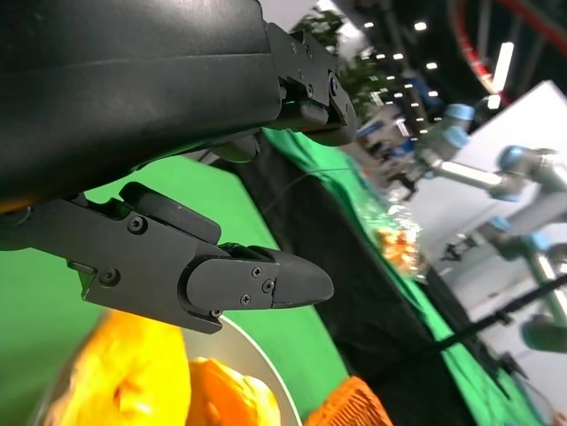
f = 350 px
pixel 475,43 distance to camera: 426.1 cm.
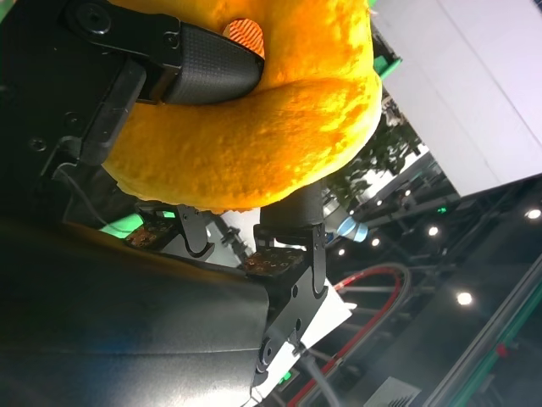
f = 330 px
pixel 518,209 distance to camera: 423.5 cm.
